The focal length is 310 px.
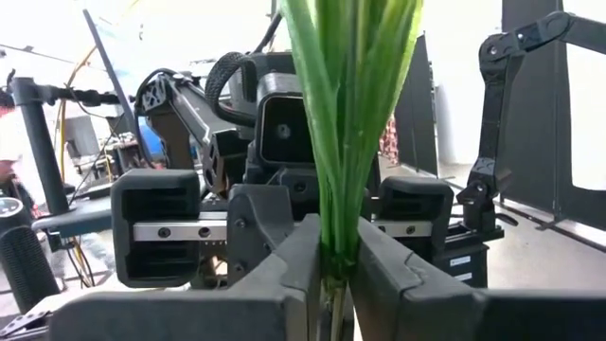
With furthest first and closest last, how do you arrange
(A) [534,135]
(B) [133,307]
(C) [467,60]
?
(C) [467,60] > (A) [534,135] > (B) [133,307]

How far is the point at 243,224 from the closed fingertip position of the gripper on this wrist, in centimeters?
5.5

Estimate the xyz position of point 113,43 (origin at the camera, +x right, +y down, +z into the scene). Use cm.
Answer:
(-53.1, -35.9, 83.7)

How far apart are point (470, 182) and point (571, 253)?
1895 mm

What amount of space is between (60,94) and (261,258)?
3.431 ft

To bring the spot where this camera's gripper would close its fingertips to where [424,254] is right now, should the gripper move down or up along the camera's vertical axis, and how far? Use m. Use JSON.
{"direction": "down", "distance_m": 0.032}

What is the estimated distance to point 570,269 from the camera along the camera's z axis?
1.762 metres

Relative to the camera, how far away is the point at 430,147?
402.5 cm

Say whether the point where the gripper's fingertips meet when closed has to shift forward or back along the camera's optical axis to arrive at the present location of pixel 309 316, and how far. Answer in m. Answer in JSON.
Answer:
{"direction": "back", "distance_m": 0.043}

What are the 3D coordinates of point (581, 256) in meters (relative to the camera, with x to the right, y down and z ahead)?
(1.701, 0.510, 1.870)

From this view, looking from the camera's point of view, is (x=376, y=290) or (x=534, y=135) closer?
(x=376, y=290)

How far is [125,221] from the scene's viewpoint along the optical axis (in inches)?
5.73

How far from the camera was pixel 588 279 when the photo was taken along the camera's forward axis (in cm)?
166.6

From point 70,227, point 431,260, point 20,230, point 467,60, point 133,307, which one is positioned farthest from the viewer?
point 467,60

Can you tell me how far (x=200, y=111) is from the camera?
351mm

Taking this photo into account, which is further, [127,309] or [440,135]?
[440,135]

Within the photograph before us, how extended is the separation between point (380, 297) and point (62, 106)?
1.161m

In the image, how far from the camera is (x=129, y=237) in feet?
0.488

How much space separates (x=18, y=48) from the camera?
341.7 cm

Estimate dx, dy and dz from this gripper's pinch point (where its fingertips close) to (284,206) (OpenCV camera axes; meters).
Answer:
(-0.020, -0.003, 0.037)

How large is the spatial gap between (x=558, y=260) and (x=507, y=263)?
0.936 ft

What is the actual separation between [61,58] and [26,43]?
0.319 meters

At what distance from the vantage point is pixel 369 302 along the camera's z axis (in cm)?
7.9

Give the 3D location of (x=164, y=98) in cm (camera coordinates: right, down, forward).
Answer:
(-19.2, -10.1, 41.4)

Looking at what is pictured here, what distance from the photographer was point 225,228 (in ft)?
0.525

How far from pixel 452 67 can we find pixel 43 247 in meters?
4.063

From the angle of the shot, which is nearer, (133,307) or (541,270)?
(133,307)
